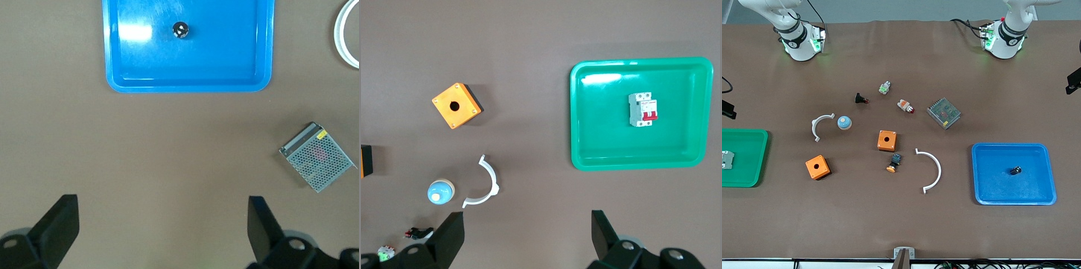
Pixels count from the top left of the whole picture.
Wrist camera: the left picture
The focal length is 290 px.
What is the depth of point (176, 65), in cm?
60.8
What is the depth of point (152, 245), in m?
0.69
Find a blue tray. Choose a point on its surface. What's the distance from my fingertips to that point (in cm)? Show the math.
Where the fingertips would meet: pixel (162, 212), depth: about 16.4 cm
Blue tray: pixel (263, 34), depth: about 57.6 cm
Ahead = object depth - fingertip depth = 57.6 - 16.4 = 41.2 cm
Right of the fingertips: about 17.4 cm
Down from the fingertips: about -20.0 cm
Straight-line distance = sqrt(ahead^2 + right^2 + down^2) = sqrt(41.2^2 + 17.4^2 + (-20.0)^2) = 49.0 cm
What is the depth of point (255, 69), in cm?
60.6
